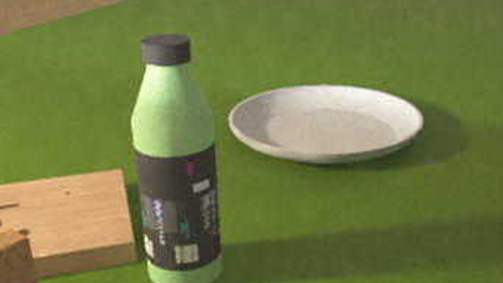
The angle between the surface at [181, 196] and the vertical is 0 degrees.
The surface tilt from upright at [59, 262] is 0 degrees.
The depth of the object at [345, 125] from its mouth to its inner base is 0.8 inches.
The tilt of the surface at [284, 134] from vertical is 90 degrees.
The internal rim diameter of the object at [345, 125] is 7.7 inches.
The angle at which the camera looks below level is 23 degrees.
